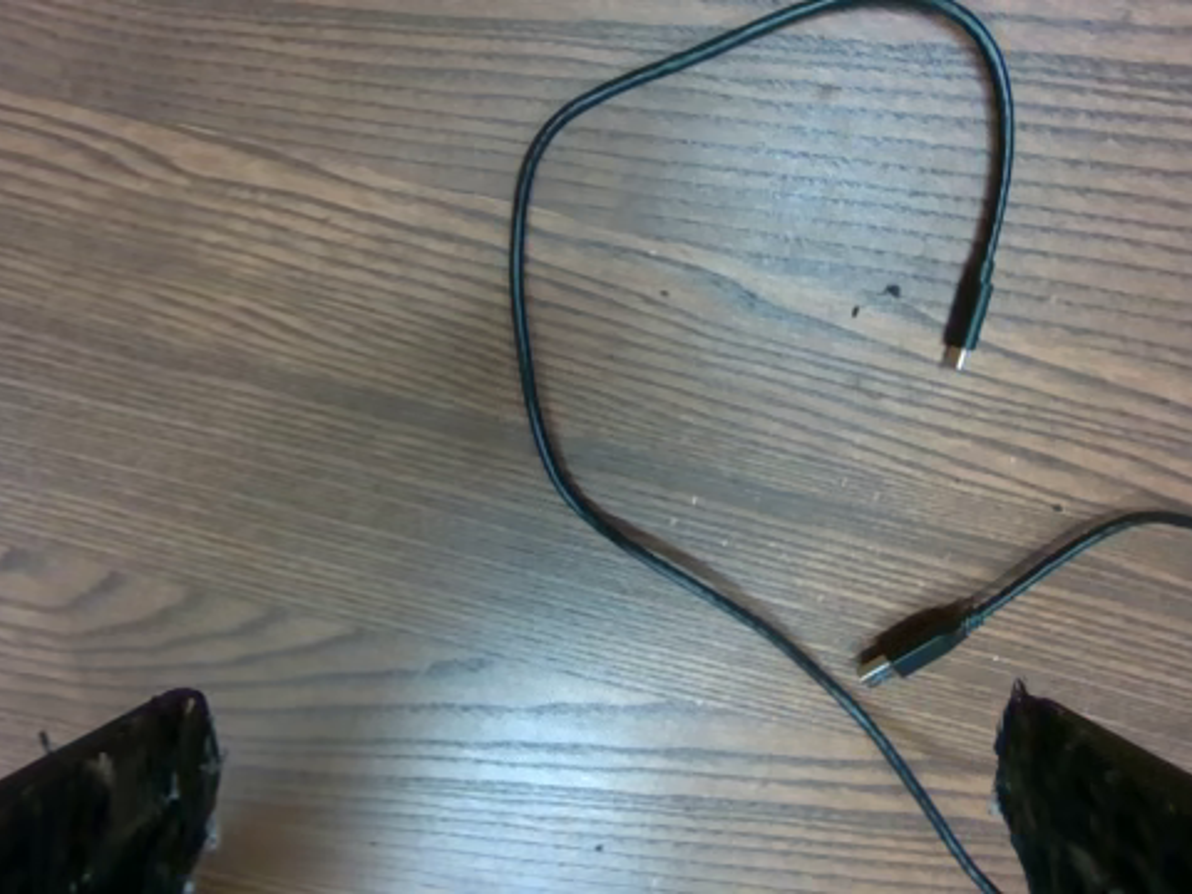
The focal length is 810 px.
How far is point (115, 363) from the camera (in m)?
0.286
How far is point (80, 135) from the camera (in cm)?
26.9
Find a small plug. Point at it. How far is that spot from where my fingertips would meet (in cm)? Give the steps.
Where the fingertips would meet: pixel (608, 734), depth: about 9.5 cm
Small plug: pixel (920, 641), depth: about 29.6 cm
Ahead = object depth - fingertip depth = 29.6 - 9.5 = 20.1 cm
Right of the fingertips: about 11.2 cm
Down from the fingertips: about 3.7 cm
Straight-line distance = sqrt(ahead^2 + right^2 + down^2) = sqrt(20.1^2 + 11.2^2 + 3.7^2) = 23.3 cm
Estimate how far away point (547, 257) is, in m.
0.274
